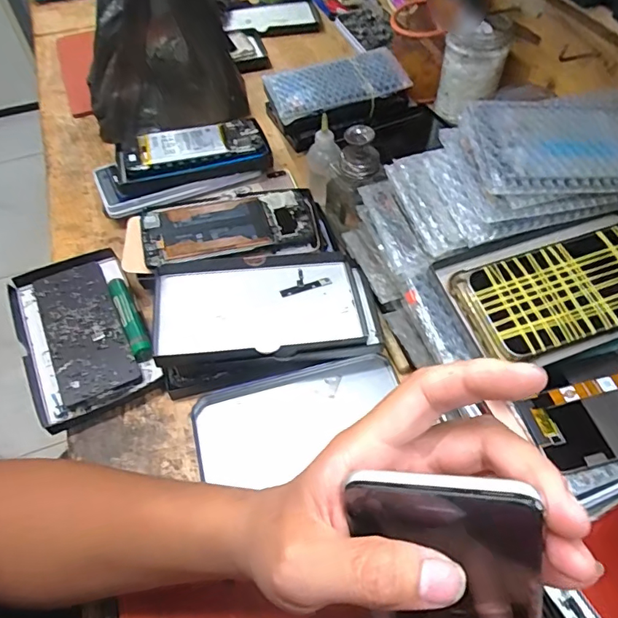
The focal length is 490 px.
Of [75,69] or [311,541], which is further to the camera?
[75,69]

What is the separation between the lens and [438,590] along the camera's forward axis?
0.588 ft

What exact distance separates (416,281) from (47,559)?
0.984 ft

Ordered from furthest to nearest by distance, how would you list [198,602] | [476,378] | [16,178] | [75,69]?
[16,178]
[75,69]
[198,602]
[476,378]

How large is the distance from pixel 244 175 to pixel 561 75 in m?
0.370

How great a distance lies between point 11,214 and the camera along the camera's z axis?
4.647ft

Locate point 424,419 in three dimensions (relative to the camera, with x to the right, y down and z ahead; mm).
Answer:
(48, 46, 202)

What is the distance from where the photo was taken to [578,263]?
35.4 cm

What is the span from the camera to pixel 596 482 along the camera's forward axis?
29.6 cm

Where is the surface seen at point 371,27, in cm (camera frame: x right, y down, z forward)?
(10.0, -44.9, 78.2)

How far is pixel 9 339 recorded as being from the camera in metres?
1.222

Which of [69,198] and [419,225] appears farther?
[69,198]

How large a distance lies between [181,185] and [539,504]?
48.0cm

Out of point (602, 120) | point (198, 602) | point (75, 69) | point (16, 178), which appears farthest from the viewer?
point (16, 178)

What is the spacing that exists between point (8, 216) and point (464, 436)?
1552 mm

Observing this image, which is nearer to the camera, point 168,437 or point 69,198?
point 168,437

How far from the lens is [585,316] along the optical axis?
33.3 centimetres

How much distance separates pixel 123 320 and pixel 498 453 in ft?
1.173

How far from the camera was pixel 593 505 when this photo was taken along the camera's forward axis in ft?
0.978

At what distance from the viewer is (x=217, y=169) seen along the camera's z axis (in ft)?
1.829

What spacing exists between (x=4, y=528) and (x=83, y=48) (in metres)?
0.812

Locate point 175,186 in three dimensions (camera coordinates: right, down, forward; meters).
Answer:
(-0.148, -0.135, 0.542)

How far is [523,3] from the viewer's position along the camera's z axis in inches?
21.75
